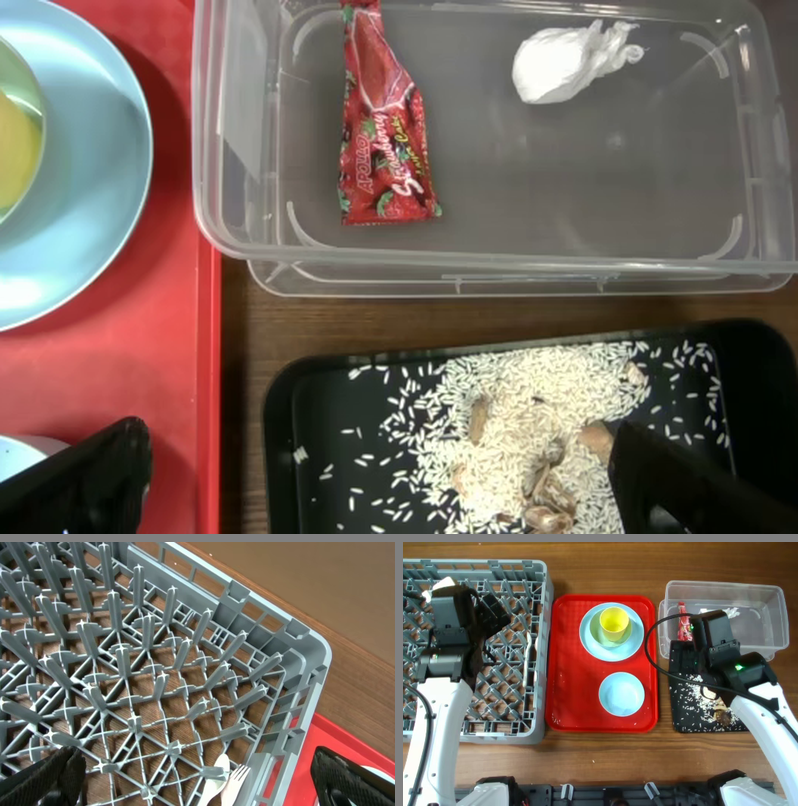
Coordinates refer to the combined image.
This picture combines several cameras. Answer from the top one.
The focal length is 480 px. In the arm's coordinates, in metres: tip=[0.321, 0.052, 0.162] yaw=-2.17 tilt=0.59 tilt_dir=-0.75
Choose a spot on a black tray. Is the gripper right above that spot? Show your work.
Black tray: pixel (281, 416)
Going straight down, the gripper lands at: (349, 375)
Error right in the image: about -0.036 m
Error up in the image: about -0.020 m
Image right, in the arm's axes = (cos(yaw), sin(yaw)) = (cos(-2.17), sin(-2.17)) = (-0.564, -0.826)
Image up, in the arm's axes = (-sin(yaw), cos(yaw)) = (0.826, -0.564)
Move = error right * image right + error up * image up = -0.036 * (-0.564, -0.826) + (-0.020) * (0.826, -0.564) = (0.004, 0.041) m
Target = tip + move = (0.321, 0.052) + (0.004, 0.041) = (0.325, 0.093) m
Distance to move = sqrt(0.004^2 + 0.041^2) = 0.041 m
Lined up (within 0.02 m)? 0.041 >= 0.02, so no
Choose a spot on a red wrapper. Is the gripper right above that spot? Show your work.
Red wrapper: pixel (387, 136)
Going straight down, the gripper lands at: (349, 375)
Error right in the image: about 0.019 m
Error up in the image: about 0.132 m
Image right, in the arm's axes = (cos(yaw), sin(yaw)) = (cos(-2.17), sin(-2.17)) = (-0.564, -0.826)
Image up, in the arm's axes = (-sin(yaw), cos(yaw)) = (0.826, -0.564)
Move = error right * image right + error up * image up = 0.019 * (-0.564, -0.826) + 0.132 * (0.826, -0.564) = (0.098, -0.090) m
Target = tip + move = (0.321, 0.052) + (0.098, -0.090) = (0.419, -0.038) m
Distance to move = sqrt(0.098^2 + (-0.090)^2) = 0.133 m
Lined up (within 0.02 m)? 0.133 >= 0.02, so no
